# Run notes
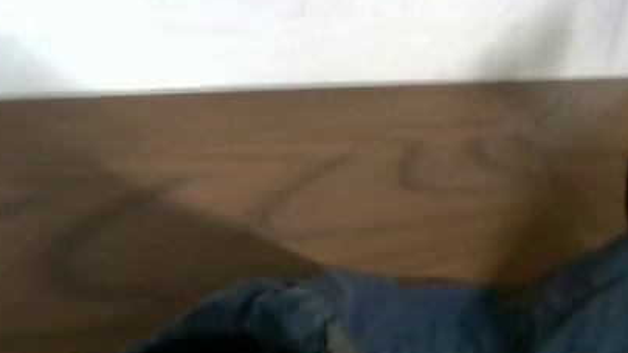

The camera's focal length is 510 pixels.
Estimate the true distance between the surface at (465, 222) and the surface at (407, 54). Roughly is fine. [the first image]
0.14 metres.
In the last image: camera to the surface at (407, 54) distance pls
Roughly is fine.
0.40 metres.
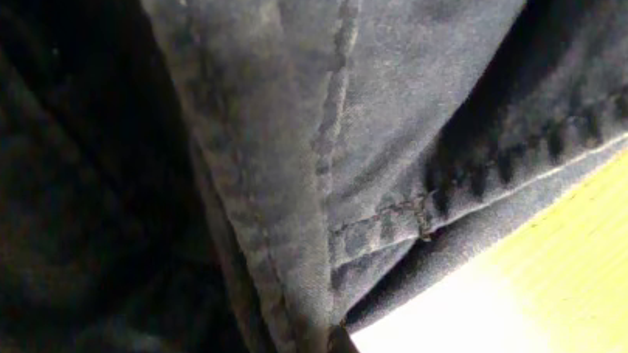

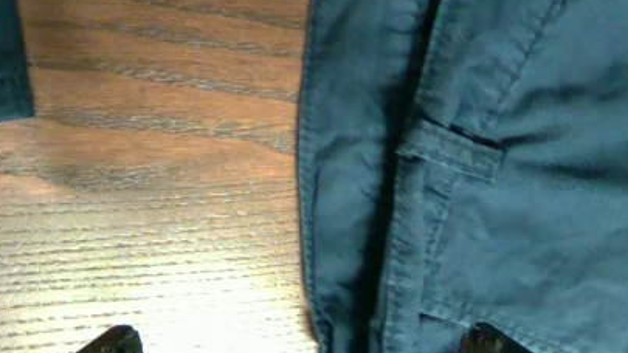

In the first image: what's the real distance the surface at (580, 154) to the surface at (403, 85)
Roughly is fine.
0.22 metres.
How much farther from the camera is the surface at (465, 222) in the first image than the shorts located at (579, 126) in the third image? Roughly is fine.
0.19 metres.
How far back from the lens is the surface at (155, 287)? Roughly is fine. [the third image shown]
0.17 metres.
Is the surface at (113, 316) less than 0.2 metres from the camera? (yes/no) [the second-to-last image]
Yes.
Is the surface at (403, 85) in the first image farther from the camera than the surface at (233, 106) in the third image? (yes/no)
Yes.
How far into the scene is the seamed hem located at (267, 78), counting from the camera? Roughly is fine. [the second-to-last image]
0.08 metres.
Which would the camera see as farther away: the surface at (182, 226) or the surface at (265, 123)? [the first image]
The surface at (265, 123).
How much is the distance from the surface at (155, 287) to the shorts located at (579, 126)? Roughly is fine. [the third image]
0.17 metres.
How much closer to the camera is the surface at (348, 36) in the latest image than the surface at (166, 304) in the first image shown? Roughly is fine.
0.08 metres.
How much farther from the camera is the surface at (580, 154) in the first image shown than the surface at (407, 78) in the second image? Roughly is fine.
0.42 metres.
